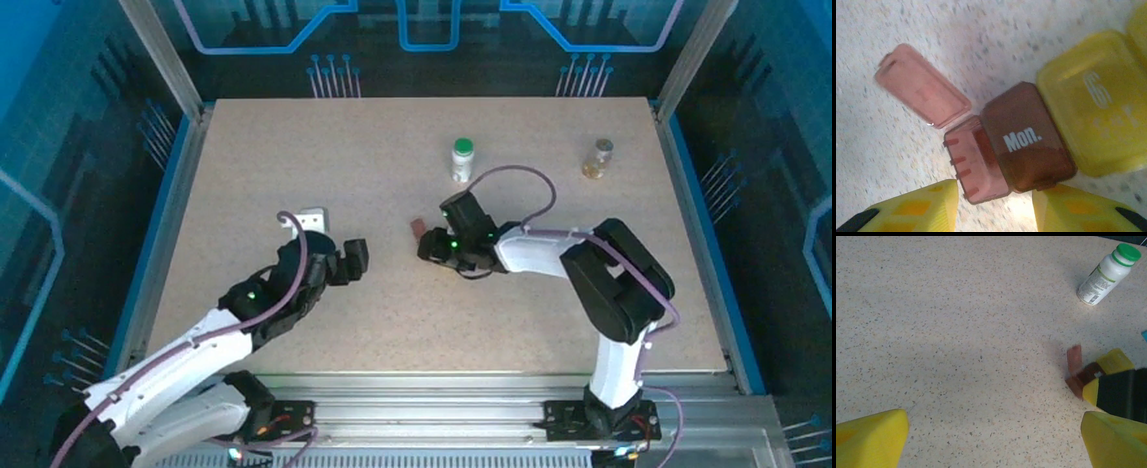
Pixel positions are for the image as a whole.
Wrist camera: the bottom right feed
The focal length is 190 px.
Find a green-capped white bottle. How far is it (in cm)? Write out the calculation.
Pixel: (1105, 272)
Opposite edges: (1098, 264), (1118, 283)
Apparent size = √((1118 − 1098)² + (283 − 264)²) = 28 px
Actual size ≈ 4.9 cm
Distance = focal length × actual size / apparent size = 190 × 4.9 / 28 = 33.3 cm
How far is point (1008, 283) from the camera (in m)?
0.366
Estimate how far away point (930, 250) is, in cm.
36.4
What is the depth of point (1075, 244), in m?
0.485
